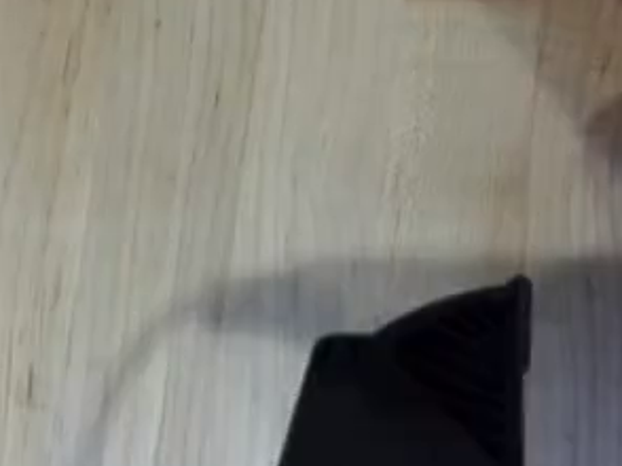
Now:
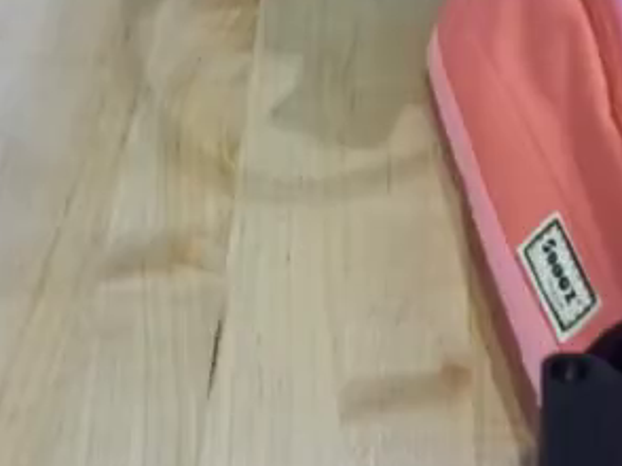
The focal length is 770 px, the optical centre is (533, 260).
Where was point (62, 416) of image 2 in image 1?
out of view
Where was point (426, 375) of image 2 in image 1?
out of view
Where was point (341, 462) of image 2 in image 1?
[403, 39]
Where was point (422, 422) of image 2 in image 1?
[487, 12]
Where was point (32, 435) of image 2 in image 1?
out of view
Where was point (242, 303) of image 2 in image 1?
out of view
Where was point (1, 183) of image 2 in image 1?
out of view
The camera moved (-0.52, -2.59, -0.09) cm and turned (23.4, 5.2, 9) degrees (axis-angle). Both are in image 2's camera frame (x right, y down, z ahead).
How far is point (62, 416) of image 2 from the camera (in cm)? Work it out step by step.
Match in image 1: out of view, so can't triangulate
Depth ≈ 26.3 cm
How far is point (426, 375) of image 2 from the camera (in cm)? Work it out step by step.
Match in image 1: out of view, so can't triangulate
Depth ≈ 28.0 cm
